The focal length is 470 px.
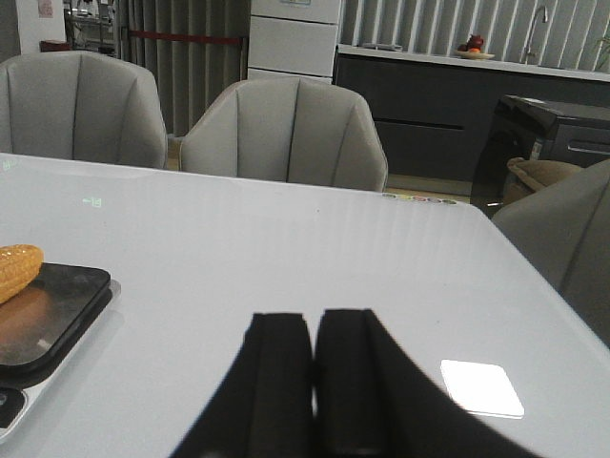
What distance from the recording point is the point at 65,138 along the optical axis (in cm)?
116.3

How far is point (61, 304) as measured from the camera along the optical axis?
394 mm

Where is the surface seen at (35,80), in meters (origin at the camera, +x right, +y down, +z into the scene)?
(-0.633, -0.325, 1.124)

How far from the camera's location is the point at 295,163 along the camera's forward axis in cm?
117.7

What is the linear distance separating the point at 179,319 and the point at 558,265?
2.058 ft

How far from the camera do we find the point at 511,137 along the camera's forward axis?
195.7 cm

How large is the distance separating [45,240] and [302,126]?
71.1 centimetres

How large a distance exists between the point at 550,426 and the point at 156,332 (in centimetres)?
34.4

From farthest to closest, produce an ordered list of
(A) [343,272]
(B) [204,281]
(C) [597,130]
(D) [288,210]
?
(C) [597,130], (D) [288,210], (A) [343,272], (B) [204,281]

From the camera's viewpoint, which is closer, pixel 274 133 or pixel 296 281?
pixel 296 281

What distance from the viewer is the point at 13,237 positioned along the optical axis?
1.915 ft

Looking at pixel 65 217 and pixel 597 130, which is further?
pixel 597 130

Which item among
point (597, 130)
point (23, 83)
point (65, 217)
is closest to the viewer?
point (65, 217)

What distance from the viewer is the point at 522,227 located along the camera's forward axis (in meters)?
0.78

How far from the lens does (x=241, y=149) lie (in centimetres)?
115.5

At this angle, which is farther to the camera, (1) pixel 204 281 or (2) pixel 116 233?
(2) pixel 116 233

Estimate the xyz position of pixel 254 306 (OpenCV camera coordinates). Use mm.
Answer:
(-51, 93, 493)

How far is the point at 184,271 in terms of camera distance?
21.45 inches

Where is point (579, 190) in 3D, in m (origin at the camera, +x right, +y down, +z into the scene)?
(0.445, -0.044, 0.760)

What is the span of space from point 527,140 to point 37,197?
5.548 feet

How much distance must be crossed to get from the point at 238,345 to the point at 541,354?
29.8 centimetres

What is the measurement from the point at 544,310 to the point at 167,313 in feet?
1.39

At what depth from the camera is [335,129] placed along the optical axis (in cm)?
113.4
